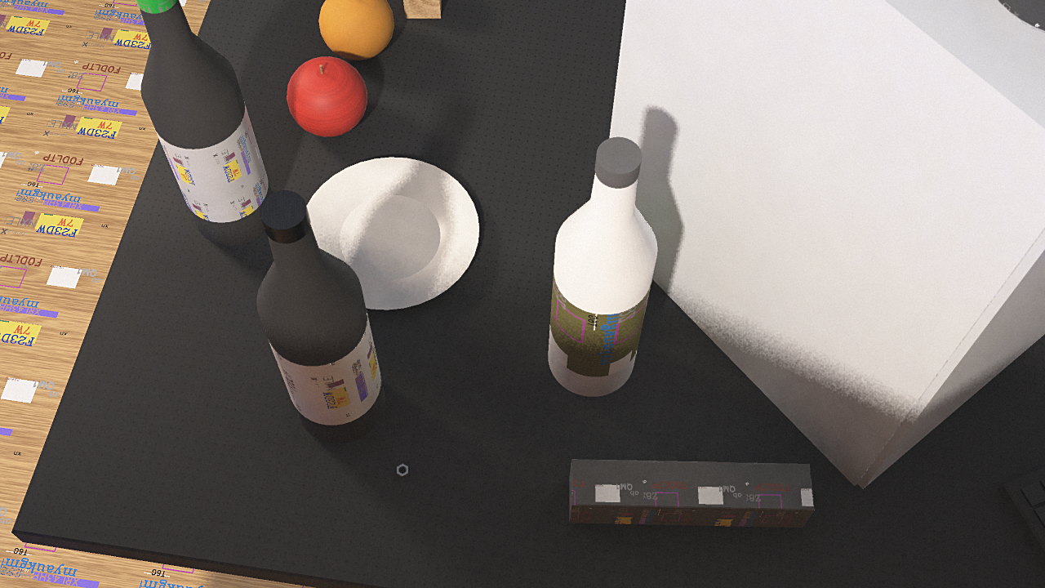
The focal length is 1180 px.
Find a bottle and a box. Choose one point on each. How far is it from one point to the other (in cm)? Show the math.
Bottle: at (317, 327), depth: about 83.2 cm
Box: at (690, 493), depth: about 93.6 cm
Offset in the image plane: about 30.7 cm
Depth offset = 93.6 - 83.2 = 10.4 cm
Total distance = sqrt(offset in the image plane^2 + depth offset^2) = sqrt(30.7^2 + 10.4^2) = 32.4 cm
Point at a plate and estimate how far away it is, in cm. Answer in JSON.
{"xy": [397, 229], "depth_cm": 110.1}
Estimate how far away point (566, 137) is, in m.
1.16
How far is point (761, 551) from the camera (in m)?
0.96
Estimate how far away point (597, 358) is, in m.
0.96
